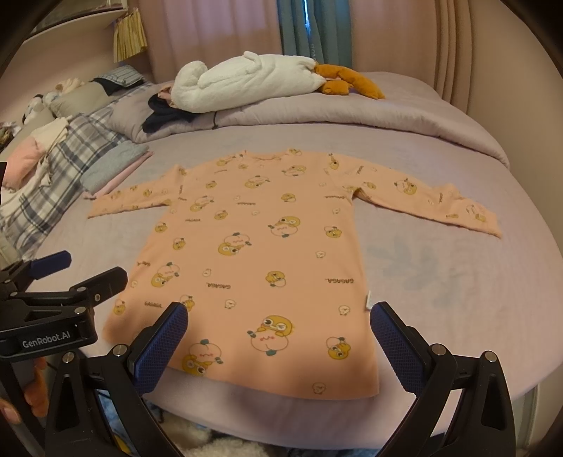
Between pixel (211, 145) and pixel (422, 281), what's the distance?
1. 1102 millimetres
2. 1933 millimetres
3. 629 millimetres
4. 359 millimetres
3
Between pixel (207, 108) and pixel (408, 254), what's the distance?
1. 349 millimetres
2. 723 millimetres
2
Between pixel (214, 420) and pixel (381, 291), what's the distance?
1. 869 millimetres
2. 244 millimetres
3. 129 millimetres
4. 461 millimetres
2
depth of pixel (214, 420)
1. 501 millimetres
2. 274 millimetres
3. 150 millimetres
3
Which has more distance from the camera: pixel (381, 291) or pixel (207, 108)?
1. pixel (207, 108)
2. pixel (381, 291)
1
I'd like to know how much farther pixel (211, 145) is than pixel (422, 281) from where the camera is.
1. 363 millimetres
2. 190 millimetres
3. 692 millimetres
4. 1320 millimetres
1
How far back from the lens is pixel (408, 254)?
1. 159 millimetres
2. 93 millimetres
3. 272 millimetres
3
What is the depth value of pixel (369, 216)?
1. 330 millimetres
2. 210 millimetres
1
